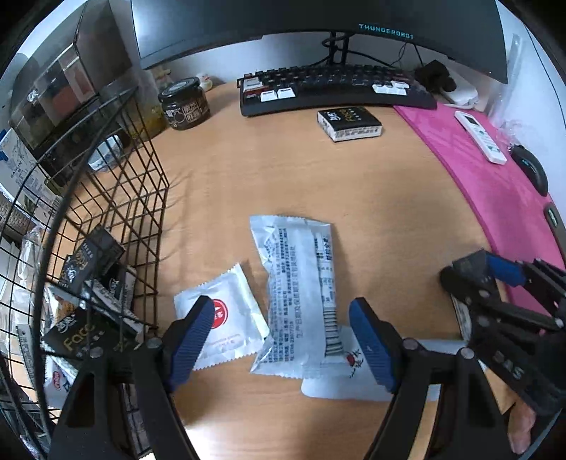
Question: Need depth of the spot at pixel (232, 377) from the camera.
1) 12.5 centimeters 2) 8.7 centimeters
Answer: 1

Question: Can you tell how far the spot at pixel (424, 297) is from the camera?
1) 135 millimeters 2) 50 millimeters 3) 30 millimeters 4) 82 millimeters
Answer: 1

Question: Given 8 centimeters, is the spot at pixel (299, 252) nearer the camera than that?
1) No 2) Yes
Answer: 1

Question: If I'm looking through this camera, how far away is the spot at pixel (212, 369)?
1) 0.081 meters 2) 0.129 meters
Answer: 2

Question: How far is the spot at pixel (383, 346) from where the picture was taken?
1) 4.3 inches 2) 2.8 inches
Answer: 2

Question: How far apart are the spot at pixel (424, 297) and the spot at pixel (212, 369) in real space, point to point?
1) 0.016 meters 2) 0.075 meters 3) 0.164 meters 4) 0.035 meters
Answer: 3

